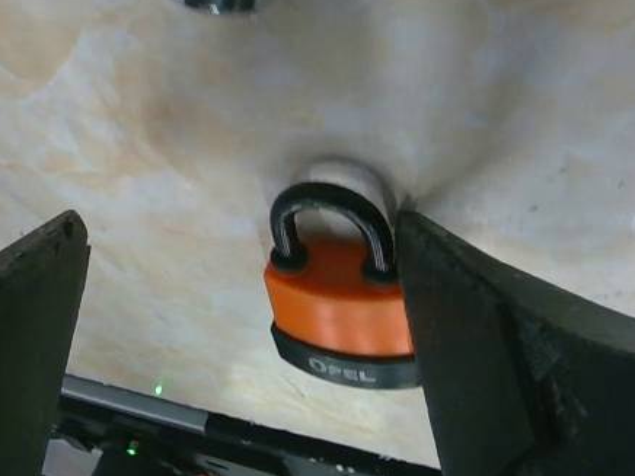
Input: left or right of the gripper, the orange padlock at <340, 328>? Answer in a sentence.
Output: The lateral correction needed for the orange padlock at <340, 328> is to the right.
